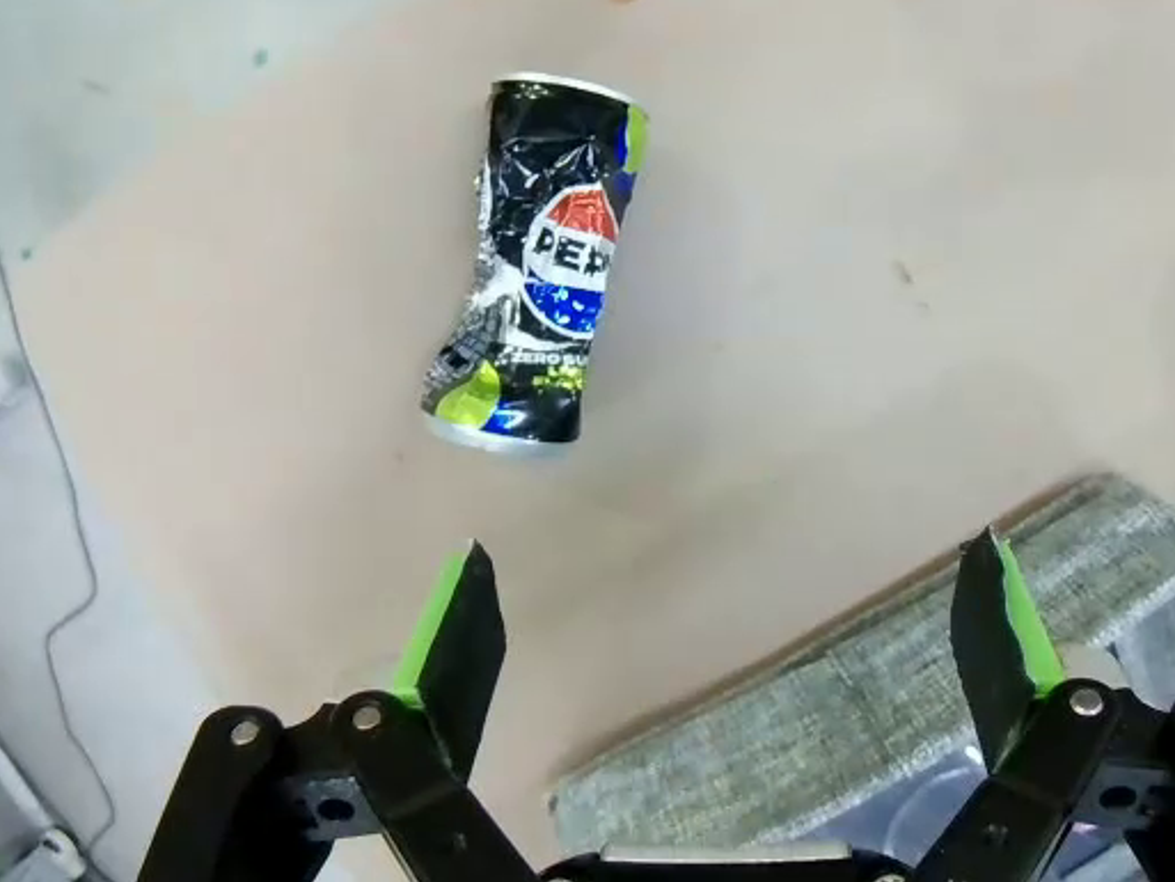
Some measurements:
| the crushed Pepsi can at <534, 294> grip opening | 4.1 cm |
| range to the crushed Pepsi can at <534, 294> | 24.5 cm |
